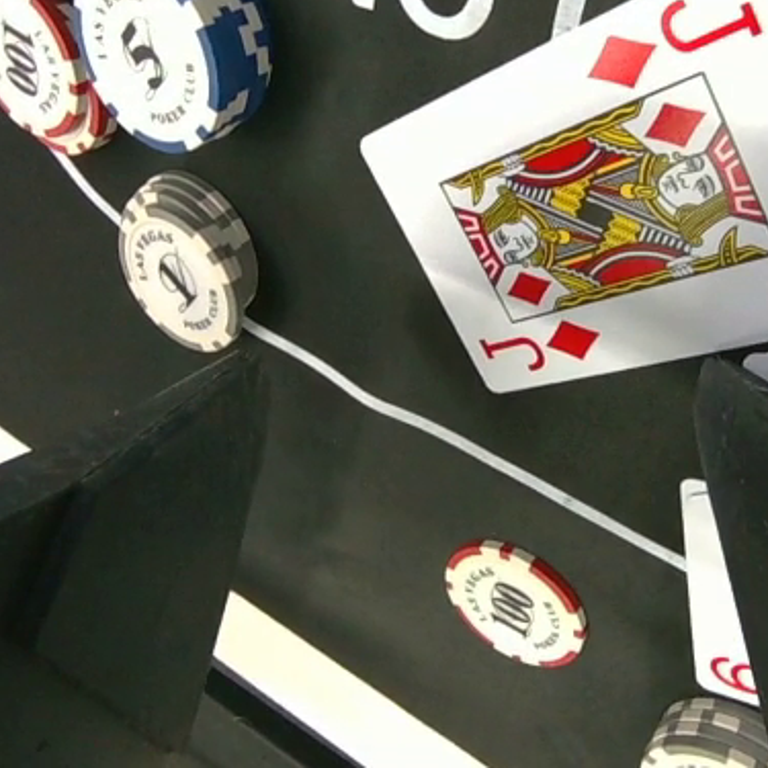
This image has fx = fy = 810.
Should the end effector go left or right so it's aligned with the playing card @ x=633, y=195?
right

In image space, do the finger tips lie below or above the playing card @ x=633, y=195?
below

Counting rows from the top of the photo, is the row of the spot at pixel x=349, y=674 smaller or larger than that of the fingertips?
larger

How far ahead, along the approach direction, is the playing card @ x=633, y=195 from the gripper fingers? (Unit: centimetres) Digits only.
2

